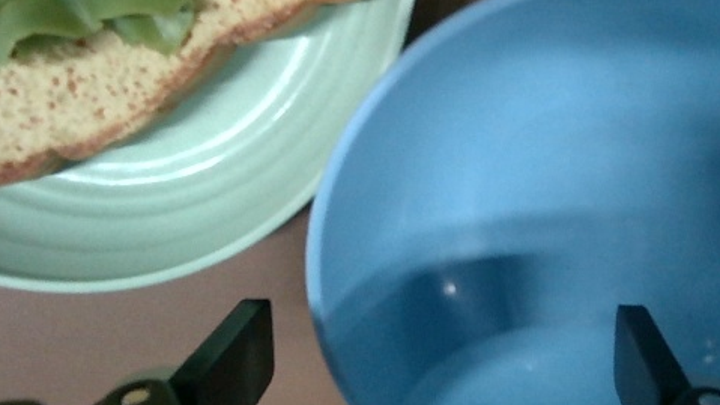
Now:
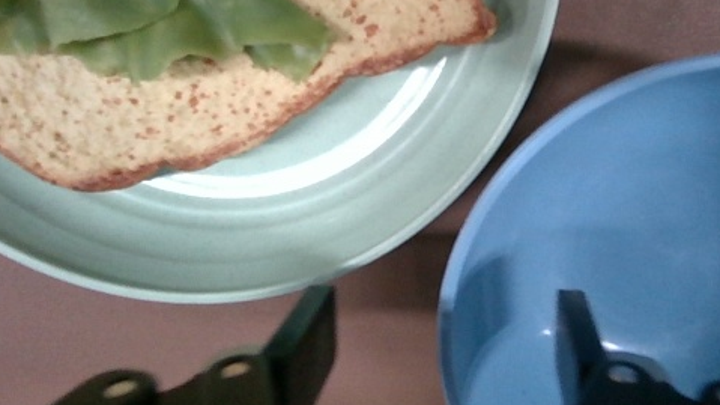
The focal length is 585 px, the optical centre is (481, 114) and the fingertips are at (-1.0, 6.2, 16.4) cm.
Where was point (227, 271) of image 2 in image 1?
[136, 257]
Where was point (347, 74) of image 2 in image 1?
[218, 43]
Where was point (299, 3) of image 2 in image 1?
out of view
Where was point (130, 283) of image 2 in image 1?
[47, 278]
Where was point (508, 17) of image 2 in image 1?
out of view
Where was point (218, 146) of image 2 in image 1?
[103, 130]
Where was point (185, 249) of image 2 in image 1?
[97, 238]
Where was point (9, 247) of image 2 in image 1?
out of view
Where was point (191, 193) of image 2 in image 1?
[100, 183]
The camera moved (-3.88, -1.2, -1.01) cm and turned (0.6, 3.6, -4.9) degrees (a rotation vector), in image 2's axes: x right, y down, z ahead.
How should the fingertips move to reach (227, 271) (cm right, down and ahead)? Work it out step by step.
In image 1: (136, 257)
Lens distortion: small
Without the rotation = (136, 257) rotated by (-0.6, -3.6, 4.9) degrees = (72, 237)
Disparity in x = 72 - 227 = -155 px
Pixels from centre = 72 - 481 = -409 px
Depth = (focal length * move right - pixels from centre * move ahead) / disparity = (585 * (-3.88) - (-409) * (-1.01)) / (-155) = (-2269.8 - 413.09) / (-155) = -2682.89 / (-155) = 17.3 cm
Right of the camera = (x - centre x) * depth / focal length = (227 - 481) * 17.3 / 585 = -7.5 cm
Down from the camera = (y - centre y) * depth / focal length = (271 - 114) * 17.3 / 585 = 4.6 cm
Offset = (right, down, depth) - fingertips = (-7.5, 4.6, 17.3) - (-1.0, 6.2, 16.4) = (-6.5, -1.6, 0.9) cm
Would the fingertips close on that exact spot? no
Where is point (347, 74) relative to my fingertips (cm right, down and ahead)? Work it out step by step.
In image 1: (218, 43)
Lens distortion: small
Without the rotation = (218, 43) rotated by (-0.6, -3.6, 4.9) degrees = (180, 23)
Disparity in x = 180 - 347 = -167 px
Pixels from centre = 180 - 481 = -301 px
Depth = (focal length * move right - pixels from centre * move ahead) / disparity = (585 * (-3.88) - (-301) * (-1.01)) / (-167) = (-2269.8 - 304.01) / (-167) = -2573.81 / (-167) = 15.4 cm
Right of the camera = (x - centre x) * depth / focal length = (347 - 481) * 15.4 / 585 = -3.5 cm
Down from the camera = (y - centre y) * depth / focal length = (74 - 114) * 15.4 / 585 = -1.1 cm
Offset = (right, down, depth) - fingertips = (-3.5, -1.1, 15.4) - (-1.0, 6.2, 16.4) = (-2.5, -7.3, -1.0) cm
Would the fingertips close on that exact spot? no
